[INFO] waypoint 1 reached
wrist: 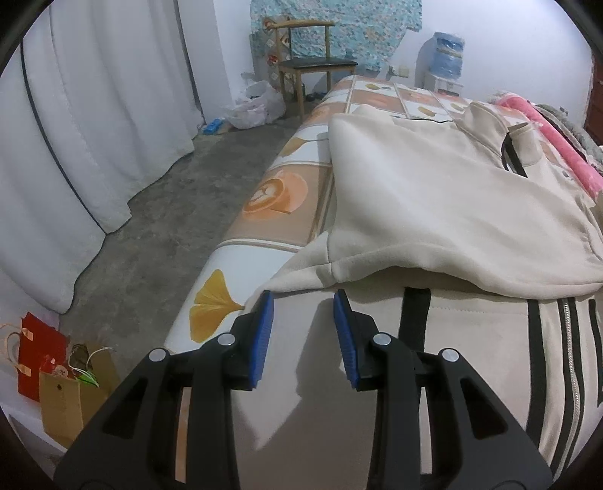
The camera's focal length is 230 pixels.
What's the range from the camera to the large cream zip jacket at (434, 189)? 165 mm
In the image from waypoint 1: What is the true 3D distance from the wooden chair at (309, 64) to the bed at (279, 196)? 1301 mm
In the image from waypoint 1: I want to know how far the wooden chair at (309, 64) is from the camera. 1053 mm
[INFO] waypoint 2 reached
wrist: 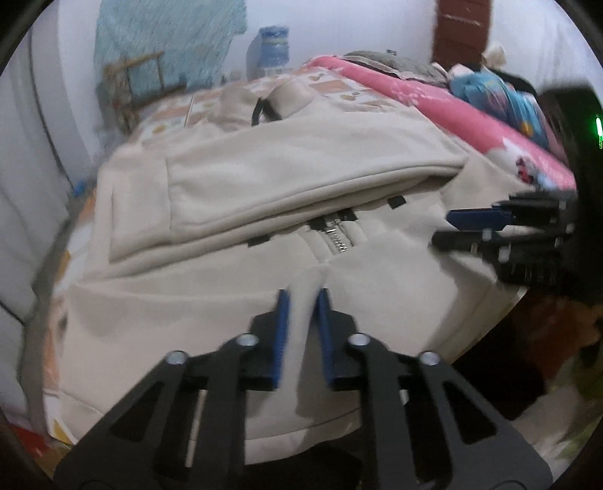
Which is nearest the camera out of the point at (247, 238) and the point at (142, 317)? The point at (142, 317)
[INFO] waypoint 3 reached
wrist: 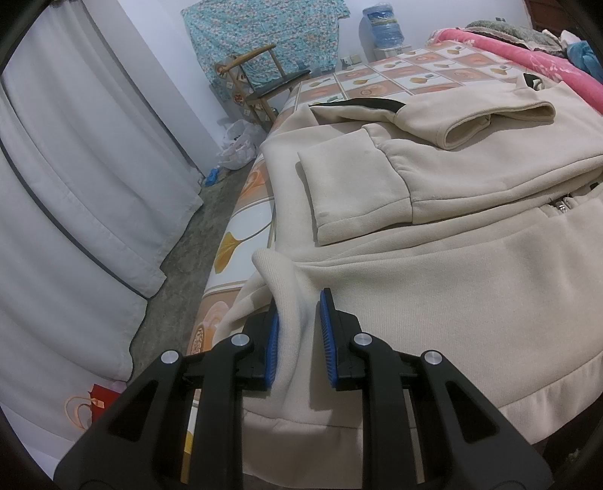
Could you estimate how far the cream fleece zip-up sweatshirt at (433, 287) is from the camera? 111 mm
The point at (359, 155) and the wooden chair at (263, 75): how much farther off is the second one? 1406 mm
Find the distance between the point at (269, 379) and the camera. 67 mm
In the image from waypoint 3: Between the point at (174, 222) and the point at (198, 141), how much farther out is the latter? 251 mm
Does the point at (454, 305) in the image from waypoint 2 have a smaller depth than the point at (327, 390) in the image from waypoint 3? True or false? False
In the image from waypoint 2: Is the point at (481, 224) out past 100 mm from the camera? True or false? True
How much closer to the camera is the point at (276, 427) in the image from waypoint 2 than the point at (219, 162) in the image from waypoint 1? 1085 mm
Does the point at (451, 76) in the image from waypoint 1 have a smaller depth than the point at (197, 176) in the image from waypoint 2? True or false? False
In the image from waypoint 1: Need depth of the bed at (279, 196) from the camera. 190 mm
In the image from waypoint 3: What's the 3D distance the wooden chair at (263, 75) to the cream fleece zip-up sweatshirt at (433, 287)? 2097 mm
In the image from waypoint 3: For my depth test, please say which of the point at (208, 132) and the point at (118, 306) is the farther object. The point at (208, 132)
